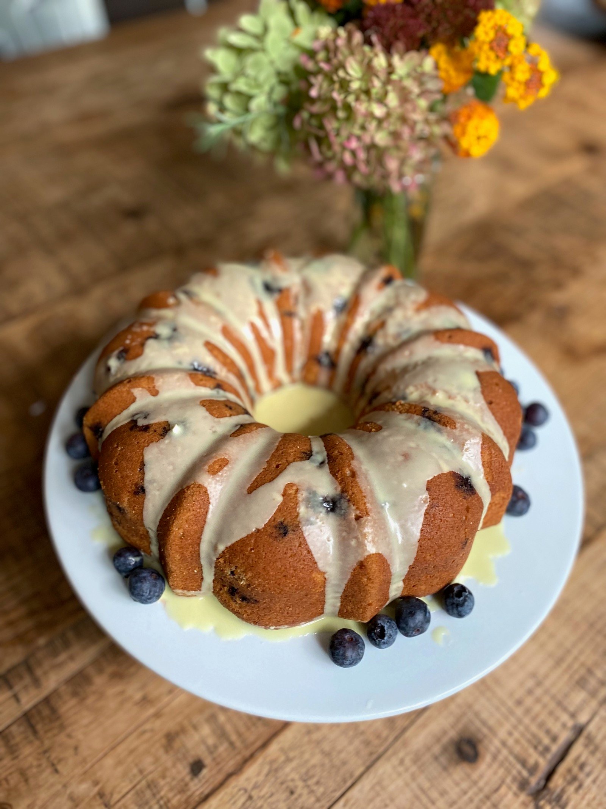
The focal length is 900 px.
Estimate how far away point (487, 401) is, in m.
0.529
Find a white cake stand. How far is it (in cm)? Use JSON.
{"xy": [307, 658], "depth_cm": 48.4}
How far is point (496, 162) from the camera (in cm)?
89.9
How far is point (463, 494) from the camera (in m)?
0.493
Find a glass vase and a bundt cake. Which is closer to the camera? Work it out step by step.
Glass vase: at (392, 226), depth ≈ 67.5 cm
Bundt cake: at (304, 482), depth ≈ 48.1 cm
Depths: 48.1 < 67.5
Answer: bundt cake
